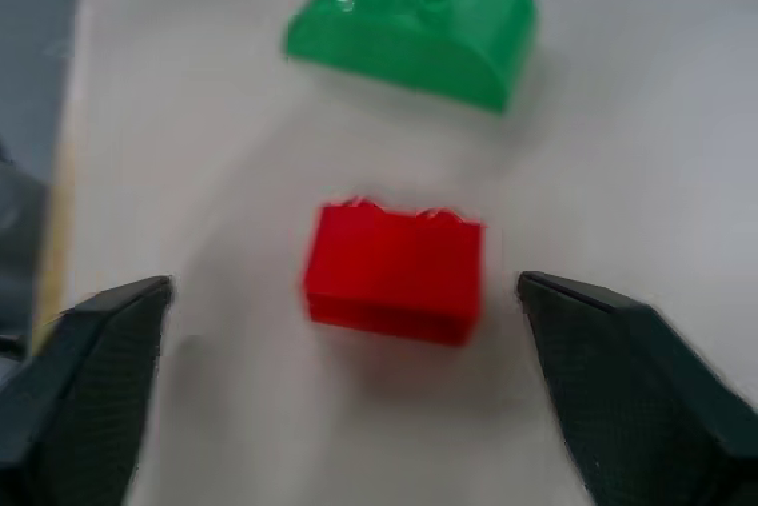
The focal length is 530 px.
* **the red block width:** 31 mm.
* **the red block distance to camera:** 93 mm.
